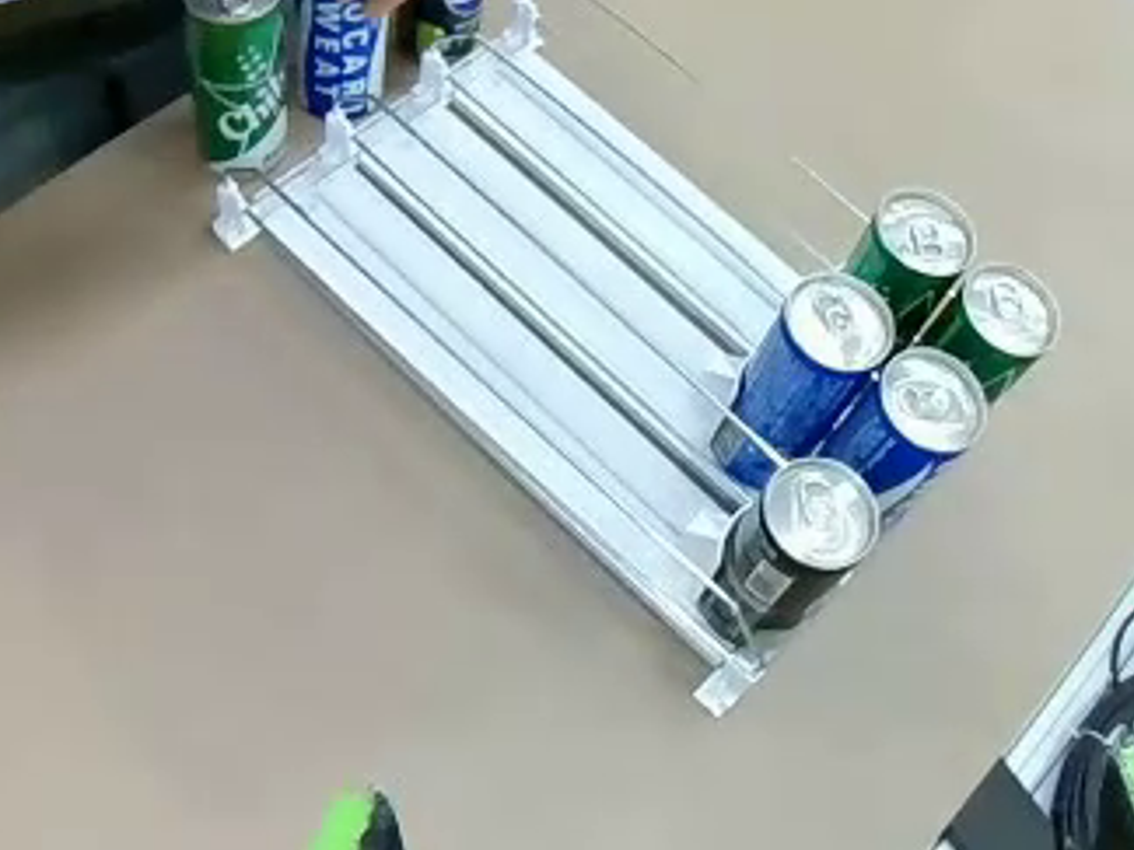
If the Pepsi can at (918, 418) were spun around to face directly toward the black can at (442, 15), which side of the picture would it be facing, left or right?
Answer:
left
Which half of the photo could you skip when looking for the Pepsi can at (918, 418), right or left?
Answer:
left
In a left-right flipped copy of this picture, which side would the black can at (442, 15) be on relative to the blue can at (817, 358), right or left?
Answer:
right
